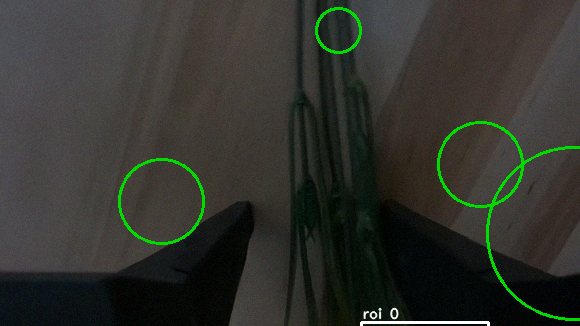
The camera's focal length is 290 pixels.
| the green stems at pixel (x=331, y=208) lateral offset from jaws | Right: 0.3 centimetres |
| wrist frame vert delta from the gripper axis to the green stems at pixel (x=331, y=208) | Up: 0.9 centimetres |
